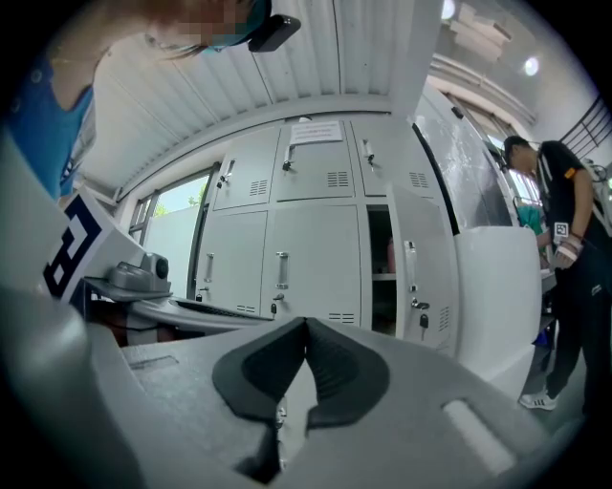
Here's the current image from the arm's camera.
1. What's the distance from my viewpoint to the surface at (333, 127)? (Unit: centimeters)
52.8 cm
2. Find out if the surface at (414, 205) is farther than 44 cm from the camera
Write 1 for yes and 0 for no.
0
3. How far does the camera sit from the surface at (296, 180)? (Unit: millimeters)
489 mm
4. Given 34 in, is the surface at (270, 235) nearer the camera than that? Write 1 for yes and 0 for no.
1
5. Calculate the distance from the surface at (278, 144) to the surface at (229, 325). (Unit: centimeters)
68.9 cm
